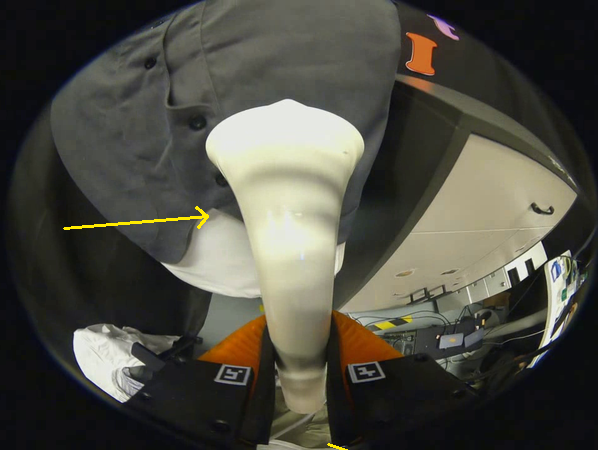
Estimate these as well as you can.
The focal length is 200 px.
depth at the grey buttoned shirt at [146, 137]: 14 cm
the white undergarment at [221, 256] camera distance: 28 cm
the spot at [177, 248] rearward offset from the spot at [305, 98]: 12 cm
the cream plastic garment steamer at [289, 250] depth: 10 cm
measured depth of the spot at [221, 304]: 112 cm
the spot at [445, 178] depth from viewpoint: 13 cm
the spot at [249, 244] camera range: 26 cm
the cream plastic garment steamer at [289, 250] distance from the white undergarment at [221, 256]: 21 cm
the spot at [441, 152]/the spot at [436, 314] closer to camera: the spot at [441, 152]
